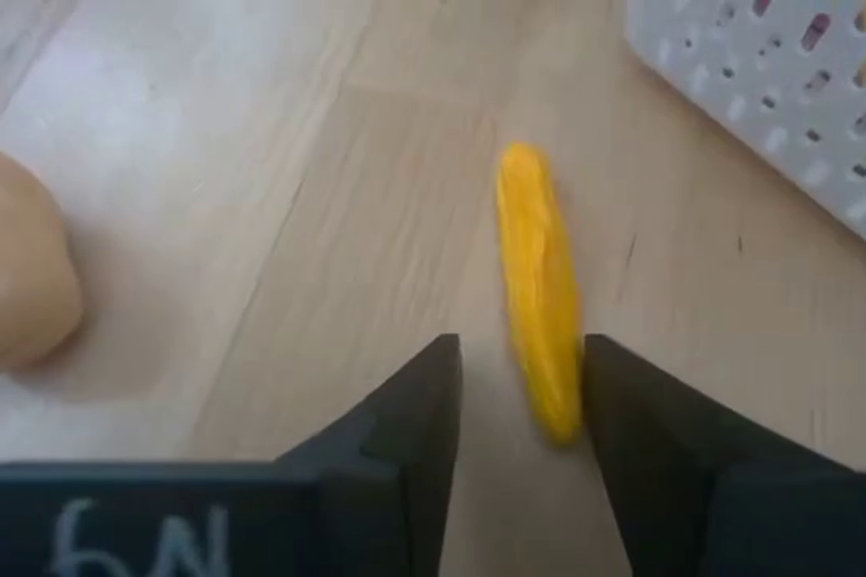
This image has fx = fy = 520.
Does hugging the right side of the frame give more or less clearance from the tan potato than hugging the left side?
more
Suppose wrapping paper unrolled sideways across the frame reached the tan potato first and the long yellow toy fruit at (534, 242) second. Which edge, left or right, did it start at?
left
